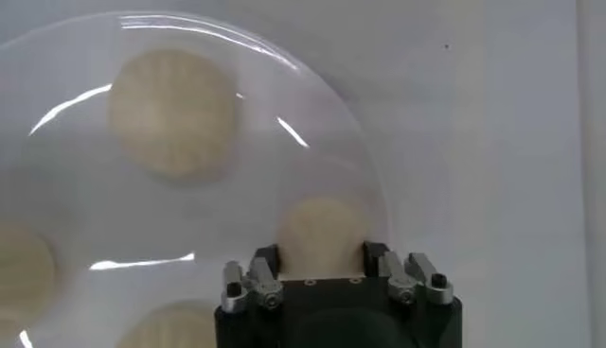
(1) If you measured from the camera, would pixel column 416, row 78 or pixel column 62, row 18 be closer?
A: pixel column 416, row 78
B: pixel column 62, row 18
Solution: B
(2) How far away does pixel column 282, row 130 sit from the point where this was shot?
A: 10 cm
B: 26 cm
C: 16 cm
D: 43 cm
Solution: B
(3) Hey, which is nearer the camera, pixel column 333, row 307 or pixel column 458, row 249?
A: pixel column 458, row 249
B: pixel column 333, row 307
Solution: B
